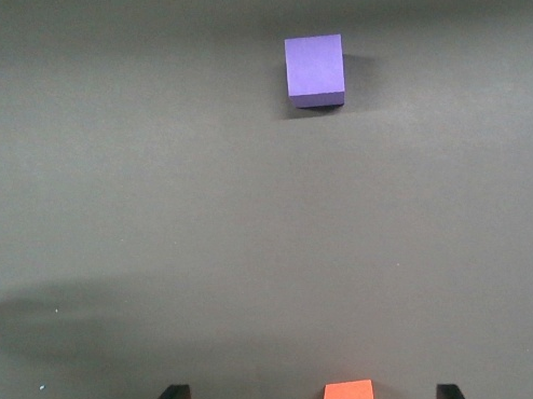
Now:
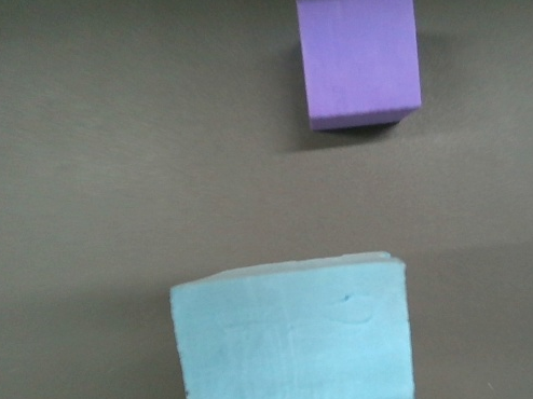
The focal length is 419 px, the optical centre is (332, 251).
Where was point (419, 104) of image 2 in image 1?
[343, 90]
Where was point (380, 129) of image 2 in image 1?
[334, 108]
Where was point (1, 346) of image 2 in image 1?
[118, 226]
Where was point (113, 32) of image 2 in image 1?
[192, 54]
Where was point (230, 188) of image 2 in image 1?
[249, 139]
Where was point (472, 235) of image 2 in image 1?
[386, 170]
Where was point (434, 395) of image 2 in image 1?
[363, 268]
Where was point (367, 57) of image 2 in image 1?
[318, 67]
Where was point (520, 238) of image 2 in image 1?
[415, 173]
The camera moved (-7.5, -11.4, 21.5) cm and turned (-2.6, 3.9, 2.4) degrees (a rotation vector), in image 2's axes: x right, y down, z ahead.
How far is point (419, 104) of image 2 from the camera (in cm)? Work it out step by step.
In image 1: (343, 90)
Lens distortion: small
Without the rotation = (343, 90) rotated by (2.6, -3.9, -2.4) degrees = (307, 68)
Shift in x = 307 - 419 = -112 px
Pixels from centre = 307 - 332 = -25 px
Depth = (focal length · move right - pixels from centre · move ahead) / shift = (419 · (-7.5) - (-25) · 21.5) / (-112) = (-3142.5 - (-537.5)) / (-112) = -2605 / (-112) = 23.3 cm
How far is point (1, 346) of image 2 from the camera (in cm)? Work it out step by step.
In image 1: (118, 226)
Lens distortion: small
Without the rotation = (118, 226) rotated by (2.6, -3.9, -2.4) degrees = (79, 216)
Shift in y = 216 - 346 = -130 px
Pixels from centre = 216 - 251 = -35 px
Depth = (focal length · move down - pixels from centre · move ahead) / shift = (419 · (-11.4) - (-35) · 21.5) / (-130) = (-4776.6 - (-752.5)) / (-130) = -4024.1 / (-130) = 31.0 cm
